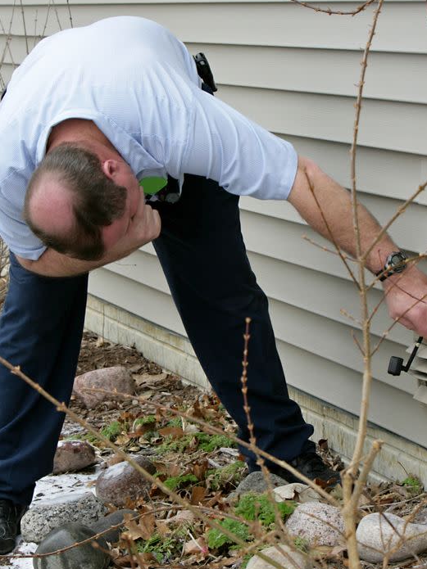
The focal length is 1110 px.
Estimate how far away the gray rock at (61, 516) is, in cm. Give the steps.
Edges: (21, 534), (102, 504)
True span ≈ 29.8 cm
Span in the image = √((102 − 21)² + (534 − 504)²) = 86 px
Depth = focal length × true span / span in the image = 1110 × 29.8 / 86 = 384.6 cm
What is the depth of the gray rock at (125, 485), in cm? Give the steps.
Edges: (95, 484), (151, 483)
True span ≈ 20.4 cm
Span in the image = √((151 − 95)² + (484 − 483)²) = 56 px
Depth = focal length × true span / span in the image = 1110 × 20.4 / 56 = 404.4 cm
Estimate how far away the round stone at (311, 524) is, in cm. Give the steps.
Edges: (285, 524), (344, 524)
True span ≈ 18.0 cm
Span in the image = 344 − 285 = 59 px
Depth = focal length × true span / span in the image = 1110 × 18.0 / 59 = 338.6 cm
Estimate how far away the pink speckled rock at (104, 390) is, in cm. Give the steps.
Edges: (73, 395), (132, 377)
True span ≈ 28.5 cm
Span in the image = √((132 − 73)² + (395 − 377)²) = 62 px
Depth = focal length × true span / span in the image = 1110 × 28.5 / 62 = 510.2 cm
